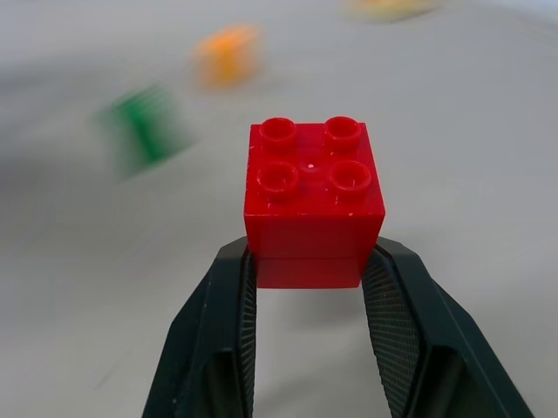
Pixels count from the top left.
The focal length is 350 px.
camera-nearest of the surface at [350, 261] and the surface at [427, 303]: The surface at [427, 303].
est. distance the small red studded plastic cube at pixel [312, 198] to the surface at [350, 261]: 2.3 centimetres.
spatial distance the surface at [375, 229] to the surface at [269, 277]: 3.3 centimetres.
